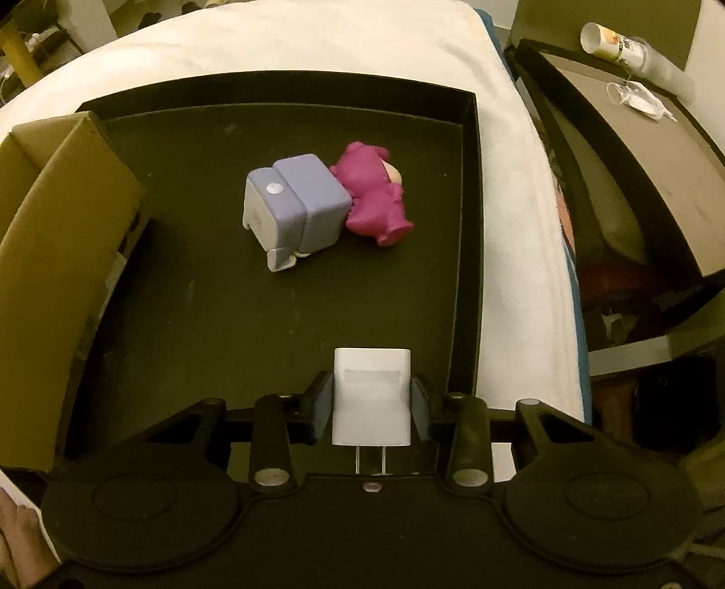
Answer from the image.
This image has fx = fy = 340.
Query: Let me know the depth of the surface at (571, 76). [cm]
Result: 32.2 centimeters.
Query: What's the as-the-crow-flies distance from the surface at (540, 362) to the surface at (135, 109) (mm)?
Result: 423 millimeters.
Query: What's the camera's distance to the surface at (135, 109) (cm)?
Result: 24.6 centimeters.
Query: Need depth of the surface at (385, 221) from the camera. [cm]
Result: 17.9 centimeters.
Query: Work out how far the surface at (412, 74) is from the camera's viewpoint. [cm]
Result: 25.8 centimeters.
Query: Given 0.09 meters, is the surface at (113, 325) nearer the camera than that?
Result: No.
